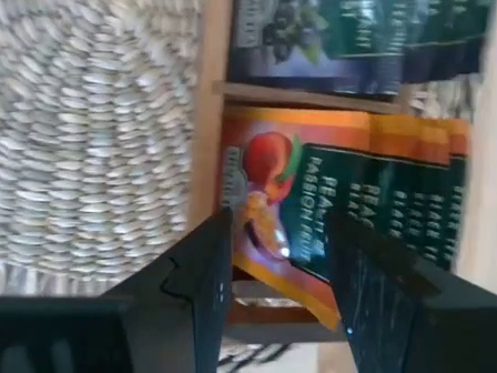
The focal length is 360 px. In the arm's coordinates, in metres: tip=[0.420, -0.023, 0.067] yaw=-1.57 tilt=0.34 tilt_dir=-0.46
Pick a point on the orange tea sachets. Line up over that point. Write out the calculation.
Orange tea sachets: pixel (337, 213)
Where the gripper would land: (273, 227)
Error right in the image ≈ 0.014 m
Error up in the image ≈ 0.008 m
Image right, in the arm's axes = (cos(yaw), sin(yaw)) = (cos(-1.57), sin(-1.57)) = (0.001, -1.000)
Image up, in the arm's axes = (-sin(yaw), cos(yaw)) = (1.000, 0.001)
Move = error right × image right + error up × image up = 0.014 × (0.001, -1.000) + 0.008 × (1.000, 0.001) = (0.008, -0.014) m
New position = tip + move = (0.420, -0.023) + (0.008, -0.014) = (0.428, -0.037) m
Distance to move = √(0.008² + (-0.014)²) = 0.016 m
Lined up before the move (within 0.02 m)? 0.016 < 0.02, so yes
